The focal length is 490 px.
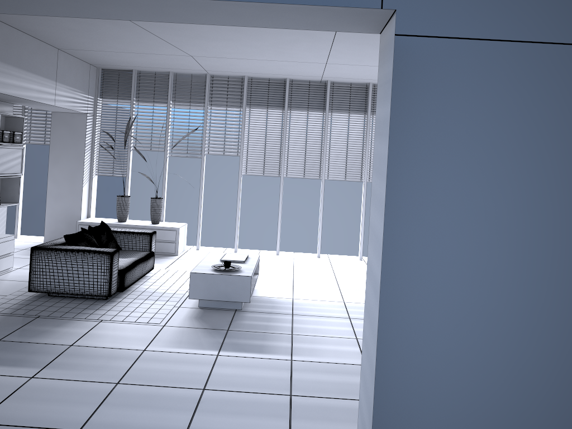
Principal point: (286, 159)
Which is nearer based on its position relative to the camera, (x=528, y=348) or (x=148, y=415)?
(x=528, y=348)

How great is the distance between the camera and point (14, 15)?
5.47 meters

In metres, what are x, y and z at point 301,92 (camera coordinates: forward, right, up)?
(8.59, 0.27, 1.17)

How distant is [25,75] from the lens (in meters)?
6.36

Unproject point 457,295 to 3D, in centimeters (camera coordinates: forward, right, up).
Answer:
(226, 79, -62)

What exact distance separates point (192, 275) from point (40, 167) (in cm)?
1252

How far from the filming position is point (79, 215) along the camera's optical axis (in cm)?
827

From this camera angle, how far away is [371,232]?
2202mm

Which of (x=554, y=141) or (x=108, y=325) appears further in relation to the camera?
(x=108, y=325)

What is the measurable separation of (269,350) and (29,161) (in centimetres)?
1349

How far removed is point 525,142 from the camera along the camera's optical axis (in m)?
2.26

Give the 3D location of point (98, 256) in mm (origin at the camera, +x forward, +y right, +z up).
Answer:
(5193, -1983, -1022)

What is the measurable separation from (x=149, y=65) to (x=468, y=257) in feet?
22.4

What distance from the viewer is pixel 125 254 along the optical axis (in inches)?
248

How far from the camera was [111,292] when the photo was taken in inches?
206

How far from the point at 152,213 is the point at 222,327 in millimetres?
3872

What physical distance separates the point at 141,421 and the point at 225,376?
2.64 feet

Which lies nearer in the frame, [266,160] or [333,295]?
[333,295]

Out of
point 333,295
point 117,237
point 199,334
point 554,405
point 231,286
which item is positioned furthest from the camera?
point 117,237

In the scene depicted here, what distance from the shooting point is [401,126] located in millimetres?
2269

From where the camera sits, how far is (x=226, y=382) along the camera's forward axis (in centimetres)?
353

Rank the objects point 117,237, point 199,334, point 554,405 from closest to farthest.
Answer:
point 554,405 < point 199,334 < point 117,237

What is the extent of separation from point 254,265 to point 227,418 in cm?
268
